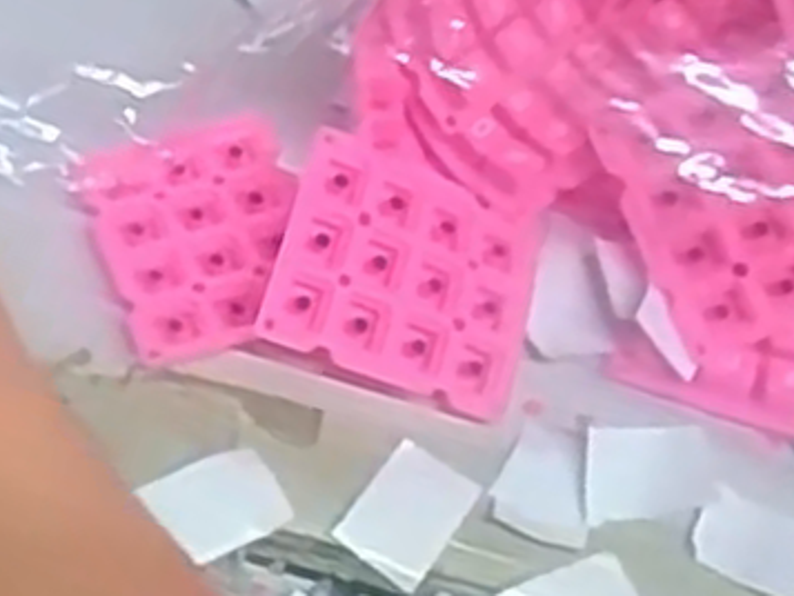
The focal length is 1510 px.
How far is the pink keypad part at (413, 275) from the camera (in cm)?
34.2
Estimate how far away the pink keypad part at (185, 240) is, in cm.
35.6
